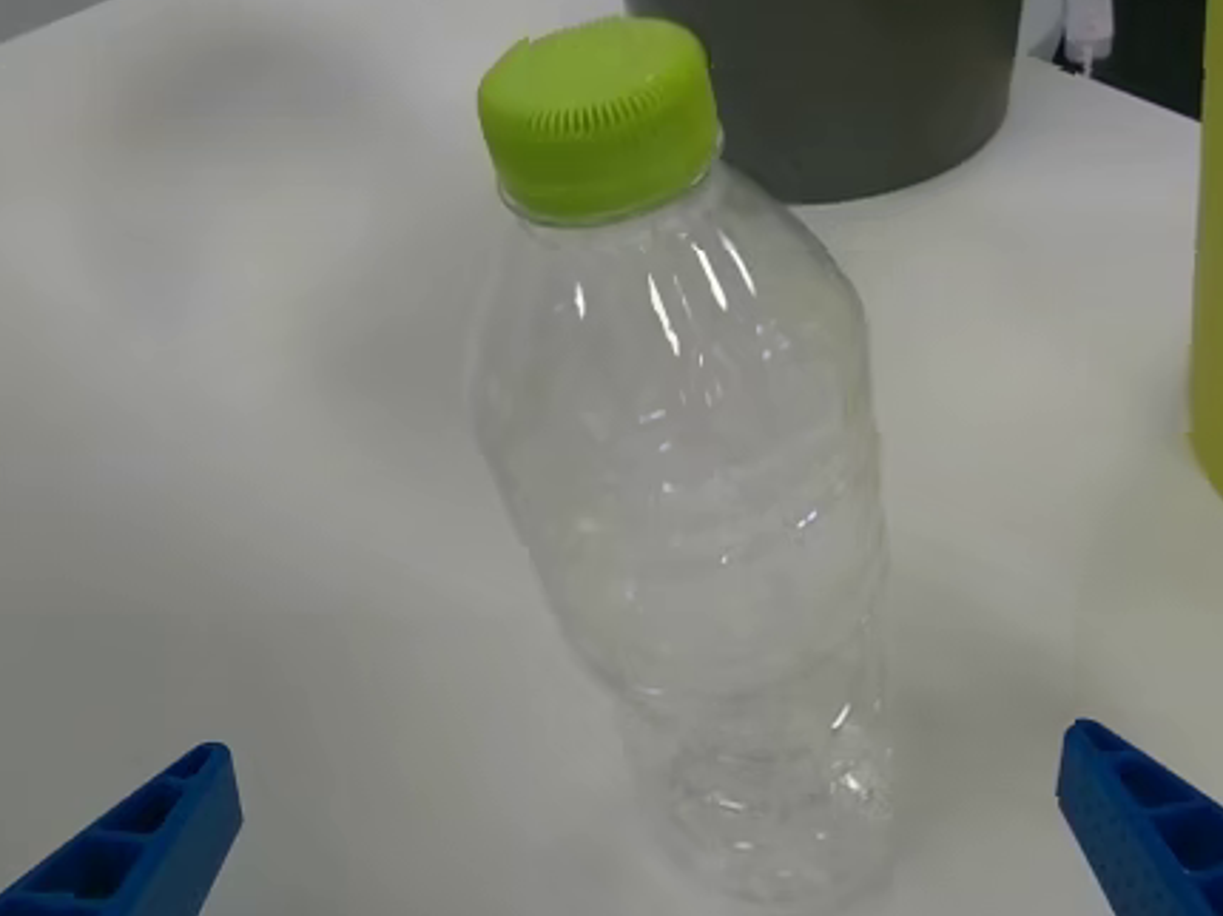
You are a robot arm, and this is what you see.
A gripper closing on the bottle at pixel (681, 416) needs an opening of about 63 mm.
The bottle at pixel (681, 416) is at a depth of 158 mm.
